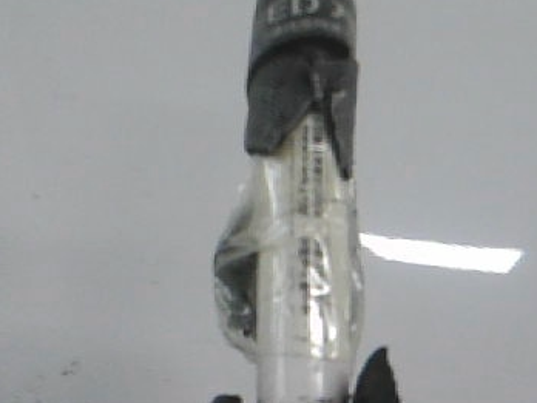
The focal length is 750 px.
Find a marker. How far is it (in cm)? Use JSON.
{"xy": [304, 284], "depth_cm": 11.6}
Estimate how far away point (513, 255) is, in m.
0.289
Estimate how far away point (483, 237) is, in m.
0.288
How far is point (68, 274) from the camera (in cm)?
27.0
